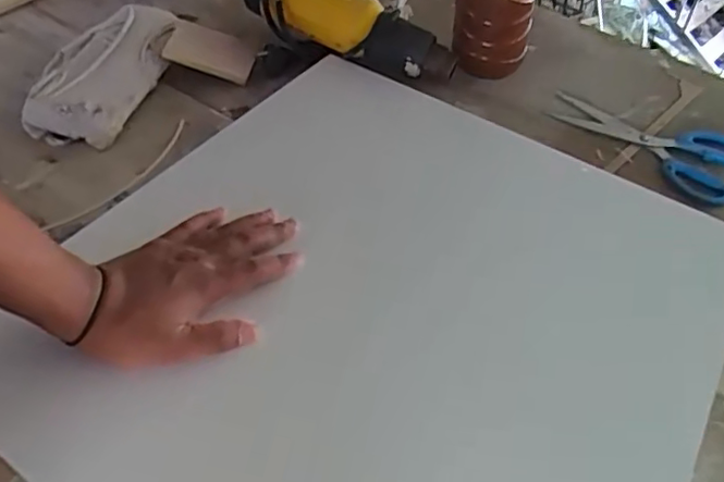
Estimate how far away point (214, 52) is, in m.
0.705
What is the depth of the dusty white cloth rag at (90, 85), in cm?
67.5
